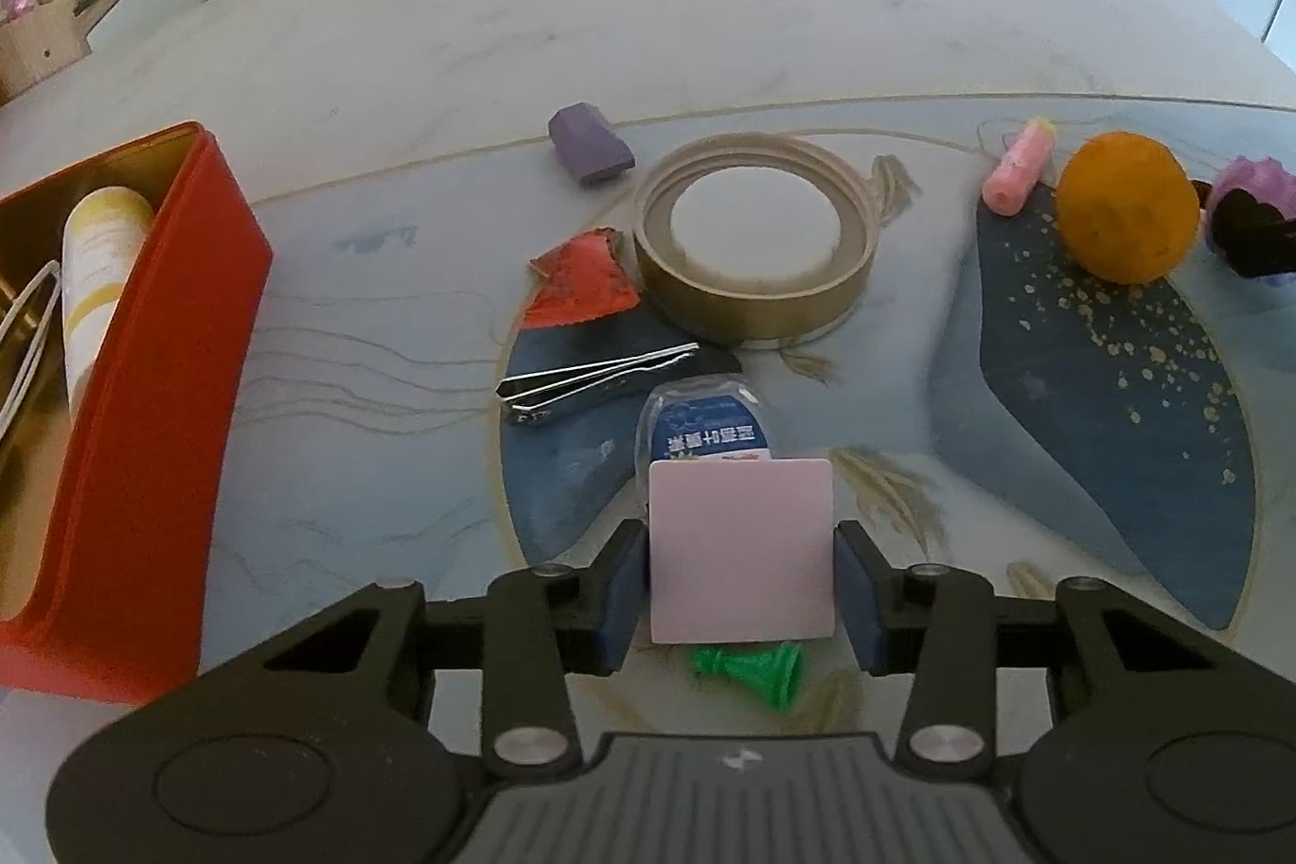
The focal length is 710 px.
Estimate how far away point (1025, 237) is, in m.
0.24
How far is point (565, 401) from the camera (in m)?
0.19
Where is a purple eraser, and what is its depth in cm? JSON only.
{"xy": [589, 145], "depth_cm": 24.7}
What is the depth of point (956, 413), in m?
0.20
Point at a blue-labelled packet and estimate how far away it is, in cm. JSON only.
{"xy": [710, 433], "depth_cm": 17.3}
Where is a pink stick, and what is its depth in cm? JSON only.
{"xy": [1018, 178], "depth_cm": 24.9}
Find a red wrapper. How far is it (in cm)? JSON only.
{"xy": [577, 282], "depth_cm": 19.6}
